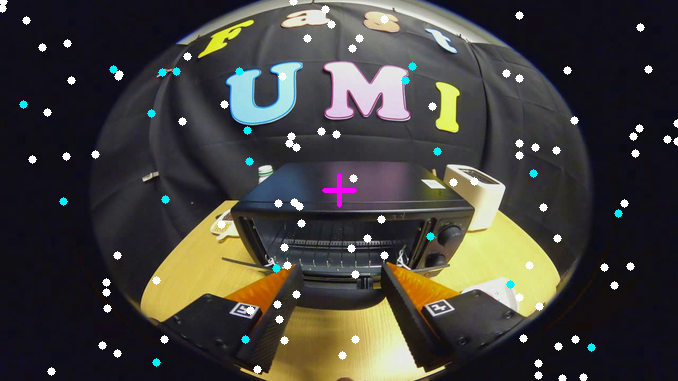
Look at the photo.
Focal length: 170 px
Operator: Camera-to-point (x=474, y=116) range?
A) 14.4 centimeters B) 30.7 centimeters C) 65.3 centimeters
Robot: C
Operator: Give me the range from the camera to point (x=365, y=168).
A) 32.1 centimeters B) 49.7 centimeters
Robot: A
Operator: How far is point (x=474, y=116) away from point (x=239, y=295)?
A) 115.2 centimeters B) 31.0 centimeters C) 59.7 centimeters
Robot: A
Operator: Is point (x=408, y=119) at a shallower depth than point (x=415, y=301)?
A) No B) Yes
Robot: A
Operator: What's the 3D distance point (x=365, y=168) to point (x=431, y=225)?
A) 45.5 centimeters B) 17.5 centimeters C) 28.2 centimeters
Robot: B
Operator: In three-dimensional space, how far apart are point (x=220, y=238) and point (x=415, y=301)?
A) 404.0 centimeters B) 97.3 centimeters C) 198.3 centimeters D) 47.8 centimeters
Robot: D
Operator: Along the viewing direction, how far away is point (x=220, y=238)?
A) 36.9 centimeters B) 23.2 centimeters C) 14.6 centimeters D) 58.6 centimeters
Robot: A
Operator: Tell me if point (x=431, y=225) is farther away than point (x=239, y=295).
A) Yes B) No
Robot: A
